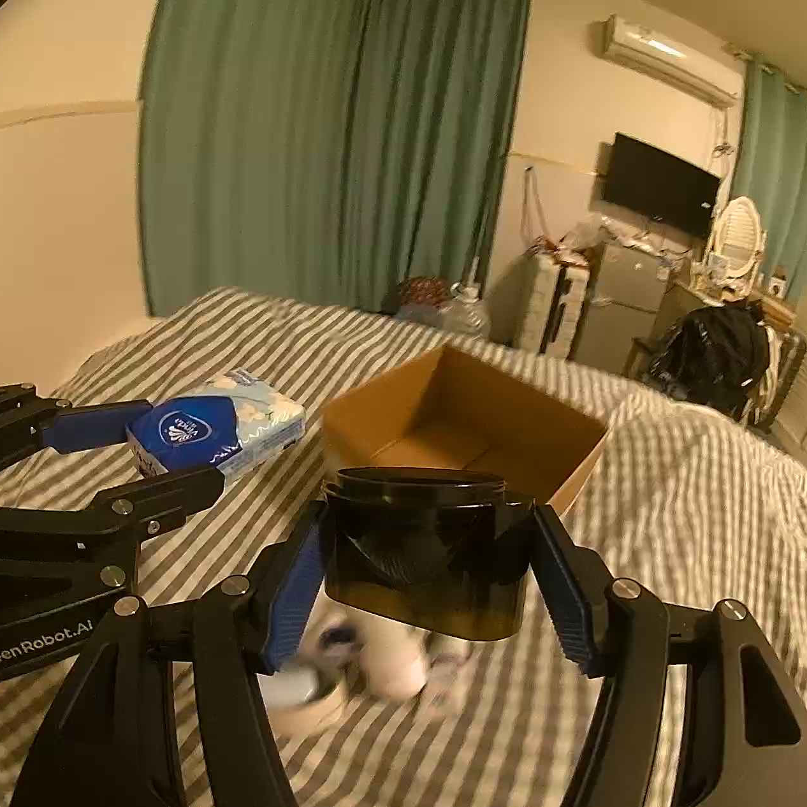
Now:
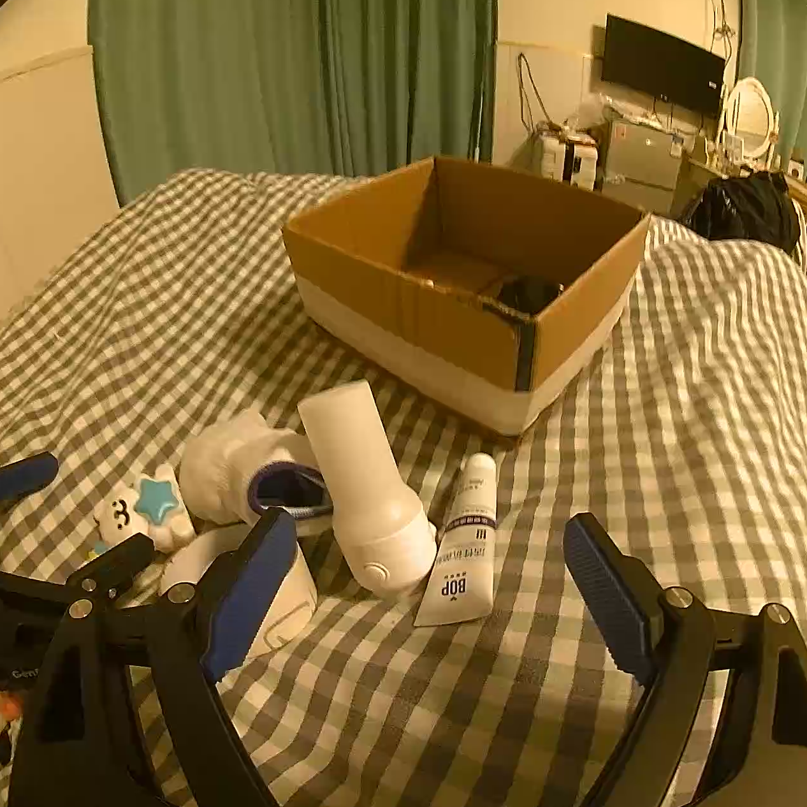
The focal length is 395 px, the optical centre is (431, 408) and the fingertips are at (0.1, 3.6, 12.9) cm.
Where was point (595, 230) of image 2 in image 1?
[567, 432]
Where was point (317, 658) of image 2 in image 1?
[353, 737]
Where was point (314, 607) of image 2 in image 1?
[345, 704]
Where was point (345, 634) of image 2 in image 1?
[370, 725]
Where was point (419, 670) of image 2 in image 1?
[421, 746]
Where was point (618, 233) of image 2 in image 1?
[583, 452]
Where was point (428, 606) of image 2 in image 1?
[423, 710]
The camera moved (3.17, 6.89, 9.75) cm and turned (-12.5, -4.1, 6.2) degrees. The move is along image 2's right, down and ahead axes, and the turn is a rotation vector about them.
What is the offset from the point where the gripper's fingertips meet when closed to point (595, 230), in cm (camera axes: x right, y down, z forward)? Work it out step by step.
Same point in image 1: (567, 432)
Lens distortion: too large to triangulate
Depth by eye ≈ 27.5 cm
Right of the camera ≈ 13.2 cm
Down from the camera ≈ -14.4 cm
From the fingertips = (right, down, depth) - fingertips = (13.2, -14.4, 27.5) - (0.1, 3.6, 12.9) = (13.1, -18.0, 14.6) cm
Between the fingers? no
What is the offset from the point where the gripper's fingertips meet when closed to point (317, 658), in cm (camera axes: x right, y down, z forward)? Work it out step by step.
Same point in image 1: (353, 737)
Lens distortion: significant, but it mostly cancels in the depth
With the camera's turn undone = (353, 737) rotated by (12.5, 4.1, -6.2) degrees = (417, 614)
Shift in x = 417 - 317 = 100 px
Pixels from centre = 417 - 431 = -14 px
Depth = (focal length * move right - pixels from centre * move ahead) / shift = (395 * 3.17 - (-14) * 9.75) / 100 = (1252.15 - (-136.5)) / 100 = 1388.65 / 100 = 13.9 cm
Right of the camera ≈ -4.8 cm
Down from the camera ≈ 10.7 cm
From the fingertips = (right, down, depth) - fingertips = (-4.8, 10.7, 13.9) - (0.1, 3.6, 12.9) = (-4.9, 7.1, 1.0) cm
Between the fingers? no
